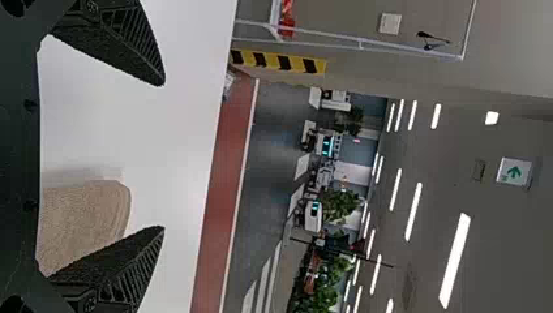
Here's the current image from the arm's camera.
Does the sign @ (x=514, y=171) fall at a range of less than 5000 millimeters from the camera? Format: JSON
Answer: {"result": true}
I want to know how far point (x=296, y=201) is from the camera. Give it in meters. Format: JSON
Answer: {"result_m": 7.779}
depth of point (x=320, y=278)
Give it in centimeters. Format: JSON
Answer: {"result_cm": 1139.2}
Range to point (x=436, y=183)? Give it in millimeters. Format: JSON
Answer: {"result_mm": 5015}
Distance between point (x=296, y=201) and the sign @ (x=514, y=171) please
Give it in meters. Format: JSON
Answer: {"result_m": 5.624}
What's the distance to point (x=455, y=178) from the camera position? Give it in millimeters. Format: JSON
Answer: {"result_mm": 4208}
